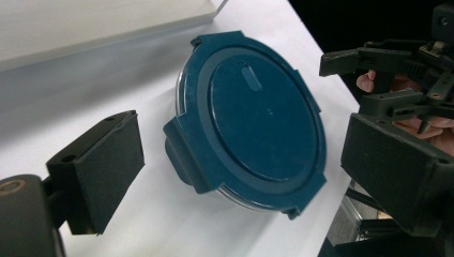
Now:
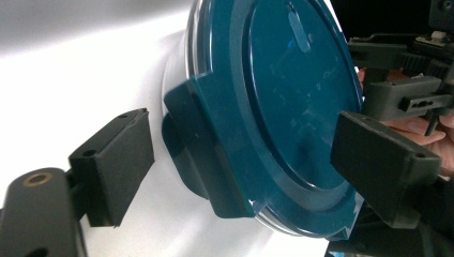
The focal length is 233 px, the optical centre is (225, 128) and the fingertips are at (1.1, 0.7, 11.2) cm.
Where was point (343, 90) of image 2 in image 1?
[294, 111]
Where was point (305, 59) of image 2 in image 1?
[257, 95]
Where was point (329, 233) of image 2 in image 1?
[280, 208]
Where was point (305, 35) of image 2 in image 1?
[257, 80]
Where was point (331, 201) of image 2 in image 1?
[285, 189]
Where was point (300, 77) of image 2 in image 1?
[252, 108]
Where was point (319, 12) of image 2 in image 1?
[270, 58]
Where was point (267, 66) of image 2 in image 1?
[224, 104]
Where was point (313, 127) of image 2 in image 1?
[263, 138]
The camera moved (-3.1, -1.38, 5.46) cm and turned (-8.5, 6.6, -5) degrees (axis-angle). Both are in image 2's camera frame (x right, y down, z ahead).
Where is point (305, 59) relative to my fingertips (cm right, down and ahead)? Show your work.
Match in image 1: (257, 95)
Lens distortion: small
With the camera's turn undone = (257, 95) rotated by (8.5, -6.6, 5) degrees = (235, 61)
Shift in x = 235 - 305 = -70 px
Pixels from centre = 235 - 225 = 10 px
Depth = (focal length * move right - pixels from centre * move ahead) / shift = (233 * (-3.1) - 10 * 5.46) / (-70) = (-722.3 - 54.6) / (-70) = -776.9 / (-70) = 11.1 cm
Right of the camera = (x - centre x) * depth / focal length = (305 - 225) * 11.1 / 233 = 3.8 cm
Down from the camera = (y - centre y) * depth / focal length = (59 - 128) * 11.1 / 233 = -3.3 cm
Offset = (right, down, depth) - fingertips = (3.8, -3.3, 11.1) - (1.1, 0.7, 11.2) = (2.7, -4.0, -0.1) cm
Would the fingertips close on that exact spot? no
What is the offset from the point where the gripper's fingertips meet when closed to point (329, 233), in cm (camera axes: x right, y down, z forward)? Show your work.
Match in image 1: (280, 208)
Lens distortion: small
With the camera's turn undone = (280, 208) rotated by (8.5, -6.6, 5) degrees = (245, 173)
Shift in x = 245 - 329 = -84 px
Pixels from centre = 245 - 225 = 20 px
Depth = (focal length * move right - pixels from centre * move ahead) / shift = (233 * (-3.1) - 20 * 5.46) / (-84) = (-722.3 - 109.2) / (-84) = -831.5 / (-84) = 9.9 cm
Right of the camera = (x - centre x) * depth / focal length = (329 - 225) * 9.9 / 233 = 4.4 cm
Down from the camera = (y - centre y) * depth / focal length = (233 - 128) * 9.9 / 233 = 4.5 cm
Offset = (right, down, depth) - fingertips = (4.4, 4.5, 9.9) - (1.1, 0.7, 11.2) = (3.3, 3.8, -1.3) cm
Would the fingertips close on that exact spot? no
